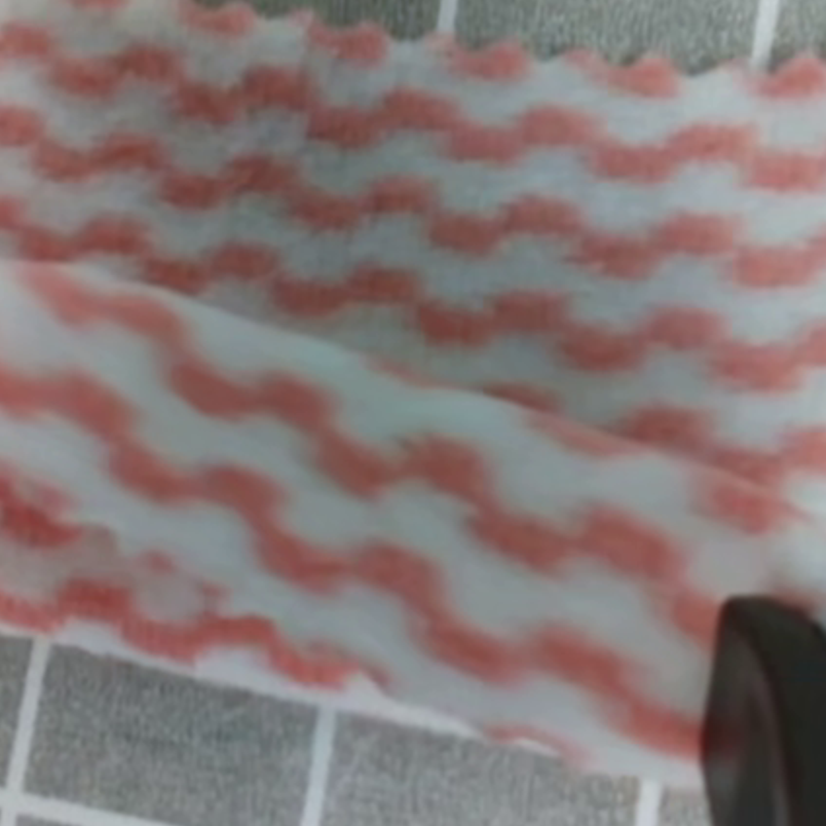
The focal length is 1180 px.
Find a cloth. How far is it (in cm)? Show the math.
Location: (456, 361)
Edge pixels: (293, 680), (357, 28)
Apparent size = √((357 − 293)² + (680 − 28)²) = 655 px
True size ≈ 10.1 cm
Distance = focal length × true size ÷ apparent size = 1180 × 10.1 ÷ 655 = 18.2 cm
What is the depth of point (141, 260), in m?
0.19
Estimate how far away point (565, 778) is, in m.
0.17
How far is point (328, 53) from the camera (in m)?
0.19
